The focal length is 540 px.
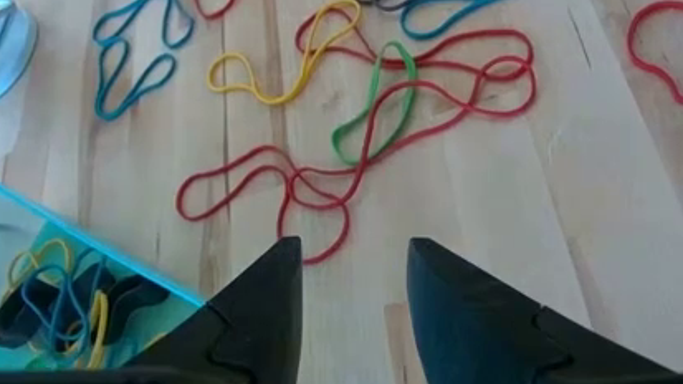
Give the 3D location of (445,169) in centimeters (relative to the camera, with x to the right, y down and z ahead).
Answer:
(5.2, -1.2, 27.3)

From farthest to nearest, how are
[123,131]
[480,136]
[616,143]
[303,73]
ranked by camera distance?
[123,131] → [303,73] → [480,136] → [616,143]

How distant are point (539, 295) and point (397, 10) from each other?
0.18 m

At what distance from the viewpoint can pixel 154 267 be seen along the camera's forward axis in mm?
331

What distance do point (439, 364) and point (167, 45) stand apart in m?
0.37

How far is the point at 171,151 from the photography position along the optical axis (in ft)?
1.18

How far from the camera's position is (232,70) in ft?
1.18

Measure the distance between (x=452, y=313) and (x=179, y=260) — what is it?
0.886ft

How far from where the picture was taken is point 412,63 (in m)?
0.30

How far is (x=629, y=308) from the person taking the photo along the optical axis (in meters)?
0.22

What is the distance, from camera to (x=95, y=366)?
30.9 centimetres

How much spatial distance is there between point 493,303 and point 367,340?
0.629 feet

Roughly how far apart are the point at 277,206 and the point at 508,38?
0.507 ft

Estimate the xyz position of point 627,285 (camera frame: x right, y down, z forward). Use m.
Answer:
(0.115, 0.038, 0.225)

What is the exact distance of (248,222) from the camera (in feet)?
1.03

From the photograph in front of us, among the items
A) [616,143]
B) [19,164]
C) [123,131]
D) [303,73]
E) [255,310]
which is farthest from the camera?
[19,164]

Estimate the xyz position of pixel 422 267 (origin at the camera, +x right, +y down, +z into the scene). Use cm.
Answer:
(1.4, 1.3, 9.5)

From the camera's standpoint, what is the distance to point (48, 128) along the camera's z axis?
1.408 ft

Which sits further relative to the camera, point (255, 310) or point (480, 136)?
point (480, 136)

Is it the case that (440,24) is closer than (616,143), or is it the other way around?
(616,143)

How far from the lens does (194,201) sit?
0.34 m

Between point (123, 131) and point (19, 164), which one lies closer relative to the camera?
point (123, 131)

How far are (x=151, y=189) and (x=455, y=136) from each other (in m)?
0.20
